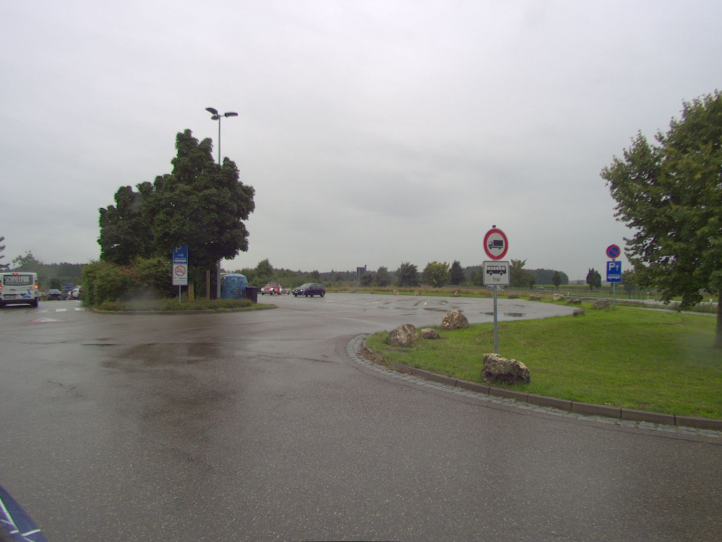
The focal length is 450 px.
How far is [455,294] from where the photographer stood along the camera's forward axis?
2093 inches

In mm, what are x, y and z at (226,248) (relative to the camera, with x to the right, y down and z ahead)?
(-6010, -961, 19941)

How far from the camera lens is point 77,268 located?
83.3ft

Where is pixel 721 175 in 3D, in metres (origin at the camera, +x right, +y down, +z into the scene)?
(7.13, -1.84, 9.07)

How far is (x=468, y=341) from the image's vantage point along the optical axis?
10882mm

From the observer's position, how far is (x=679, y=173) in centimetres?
1110

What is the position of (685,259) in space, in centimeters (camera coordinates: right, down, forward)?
(659, -23, 930)

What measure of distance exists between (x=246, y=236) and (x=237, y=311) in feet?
11.1

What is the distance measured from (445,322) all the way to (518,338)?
2.39 meters

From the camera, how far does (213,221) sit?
19.2 m

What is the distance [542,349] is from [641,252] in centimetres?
339

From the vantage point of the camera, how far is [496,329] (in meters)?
12.1

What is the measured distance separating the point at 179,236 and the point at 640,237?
16.4 meters

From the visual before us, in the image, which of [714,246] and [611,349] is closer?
[714,246]

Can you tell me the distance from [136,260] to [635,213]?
87.4 feet

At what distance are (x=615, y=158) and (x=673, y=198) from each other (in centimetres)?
168

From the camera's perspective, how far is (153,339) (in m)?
11.2

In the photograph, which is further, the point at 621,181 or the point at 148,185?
the point at 148,185

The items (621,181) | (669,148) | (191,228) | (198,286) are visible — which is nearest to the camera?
(669,148)

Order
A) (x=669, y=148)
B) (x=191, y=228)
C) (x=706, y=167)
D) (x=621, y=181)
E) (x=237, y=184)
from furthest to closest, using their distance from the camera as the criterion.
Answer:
(x=237, y=184), (x=191, y=228), (x=621, y=181), (x=669, y=148), (x=706, y=167)

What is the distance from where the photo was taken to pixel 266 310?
21235 millimetres

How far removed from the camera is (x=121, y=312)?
1862 cm
